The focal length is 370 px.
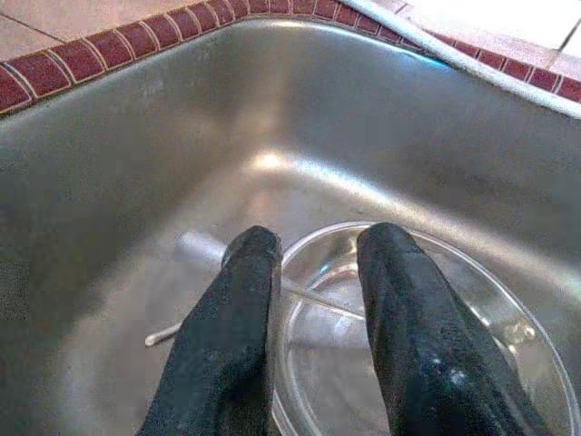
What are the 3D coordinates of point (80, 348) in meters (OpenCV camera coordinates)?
(-0.127, 0.082, 0.218)

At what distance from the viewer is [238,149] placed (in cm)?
31.7

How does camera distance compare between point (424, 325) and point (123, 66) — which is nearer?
point (424, 325)

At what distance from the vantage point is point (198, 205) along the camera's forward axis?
0.289m

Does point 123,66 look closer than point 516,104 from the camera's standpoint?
Yes

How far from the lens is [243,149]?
1.053 feet

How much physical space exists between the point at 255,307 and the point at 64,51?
16.7cm

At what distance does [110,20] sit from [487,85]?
0.812 feet

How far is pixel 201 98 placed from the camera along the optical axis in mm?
258

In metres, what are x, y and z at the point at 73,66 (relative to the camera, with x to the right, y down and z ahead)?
(-0.099, -0.067, 0.167)

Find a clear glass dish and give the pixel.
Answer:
[338, 368]

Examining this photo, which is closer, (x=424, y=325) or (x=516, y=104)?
(x=424, y=325)

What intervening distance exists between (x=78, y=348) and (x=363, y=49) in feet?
0.936

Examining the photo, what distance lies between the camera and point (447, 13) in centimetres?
32.5

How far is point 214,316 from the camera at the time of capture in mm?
64

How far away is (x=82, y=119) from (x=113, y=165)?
3.5 cm

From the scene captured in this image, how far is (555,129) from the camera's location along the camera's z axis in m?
0.255

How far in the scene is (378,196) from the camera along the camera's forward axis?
13.30 inches
